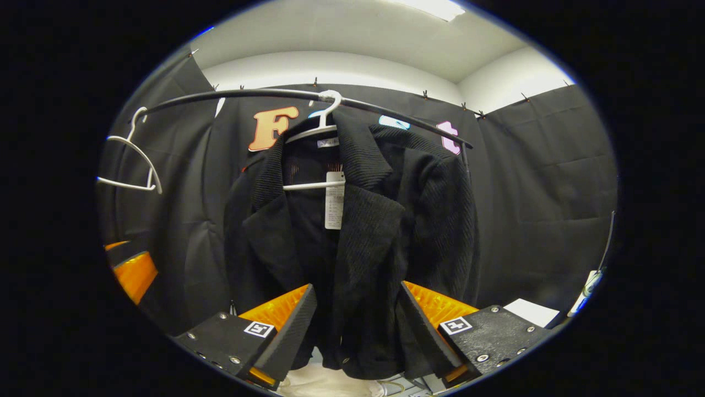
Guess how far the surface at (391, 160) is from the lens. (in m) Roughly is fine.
0.24 m

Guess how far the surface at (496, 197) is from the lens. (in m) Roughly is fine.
0.91 m

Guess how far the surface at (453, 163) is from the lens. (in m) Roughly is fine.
0.18 m

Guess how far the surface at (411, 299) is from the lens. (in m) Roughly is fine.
0.10 m

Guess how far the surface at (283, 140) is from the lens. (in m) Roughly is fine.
0.27 m

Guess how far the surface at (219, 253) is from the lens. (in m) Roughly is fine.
0.80 m

